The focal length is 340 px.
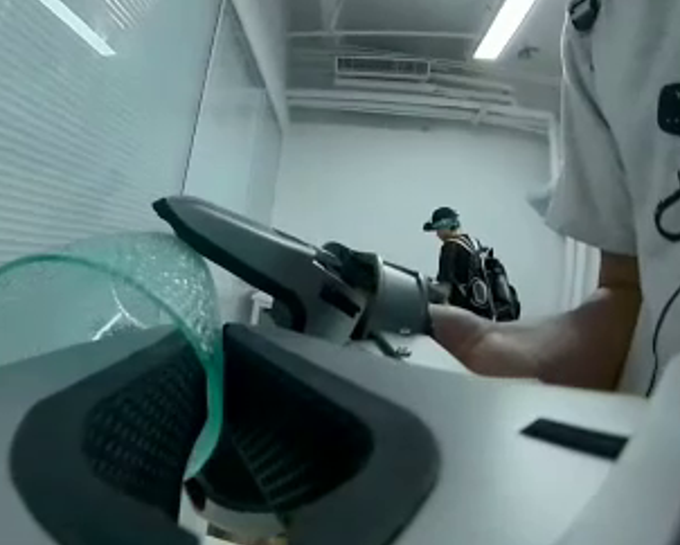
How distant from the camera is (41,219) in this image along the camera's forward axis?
0.523 m

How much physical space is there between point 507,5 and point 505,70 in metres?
1.679

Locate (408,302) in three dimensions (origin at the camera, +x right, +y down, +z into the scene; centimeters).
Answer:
(3.4, 1.5, 18.1)

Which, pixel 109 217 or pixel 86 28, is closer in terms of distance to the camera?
pixel 86 28

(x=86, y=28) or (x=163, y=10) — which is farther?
(x=163, y=10)

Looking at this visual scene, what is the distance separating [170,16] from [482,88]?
3.418 meters

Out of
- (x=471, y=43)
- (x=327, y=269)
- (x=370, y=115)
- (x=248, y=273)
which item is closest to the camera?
(x=248, y=273)

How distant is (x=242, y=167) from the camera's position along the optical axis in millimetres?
1975

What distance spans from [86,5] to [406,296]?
86.8 cm

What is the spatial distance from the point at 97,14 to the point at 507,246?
4159 millimetres

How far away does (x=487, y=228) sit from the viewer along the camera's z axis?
3.856 meters

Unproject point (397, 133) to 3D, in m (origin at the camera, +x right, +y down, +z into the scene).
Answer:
(0.719, -1.523, 3.796)

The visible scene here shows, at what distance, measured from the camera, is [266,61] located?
84.66 inches

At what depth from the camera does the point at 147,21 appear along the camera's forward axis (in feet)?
2.266

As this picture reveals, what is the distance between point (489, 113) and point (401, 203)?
1324mm

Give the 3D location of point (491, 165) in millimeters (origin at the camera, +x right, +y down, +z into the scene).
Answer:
(1796, -1119, 3907)

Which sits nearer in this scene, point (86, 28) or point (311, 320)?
point (311, 320)

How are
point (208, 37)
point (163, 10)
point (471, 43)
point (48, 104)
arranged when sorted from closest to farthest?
1. point (48, 104)
2. point (163, 10)
3. point (208, 37)
4. point (471, 43)

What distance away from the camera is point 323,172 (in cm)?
362.8

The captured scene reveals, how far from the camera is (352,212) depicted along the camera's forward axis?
3.643 metres

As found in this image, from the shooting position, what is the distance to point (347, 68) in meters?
2.956

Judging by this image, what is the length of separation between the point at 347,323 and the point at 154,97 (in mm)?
1034

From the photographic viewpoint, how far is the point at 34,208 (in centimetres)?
49.4
